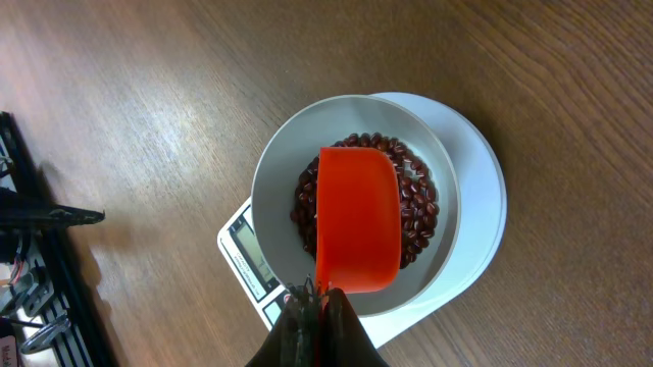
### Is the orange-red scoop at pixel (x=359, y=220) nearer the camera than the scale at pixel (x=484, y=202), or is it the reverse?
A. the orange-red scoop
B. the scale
A

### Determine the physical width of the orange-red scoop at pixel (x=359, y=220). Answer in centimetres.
2.8 centimetres

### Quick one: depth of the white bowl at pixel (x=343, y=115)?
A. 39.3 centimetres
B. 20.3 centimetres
B

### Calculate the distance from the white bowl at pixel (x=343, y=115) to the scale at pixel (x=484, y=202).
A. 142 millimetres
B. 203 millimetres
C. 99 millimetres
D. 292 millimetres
C

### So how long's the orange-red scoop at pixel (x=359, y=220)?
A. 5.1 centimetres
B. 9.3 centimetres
A

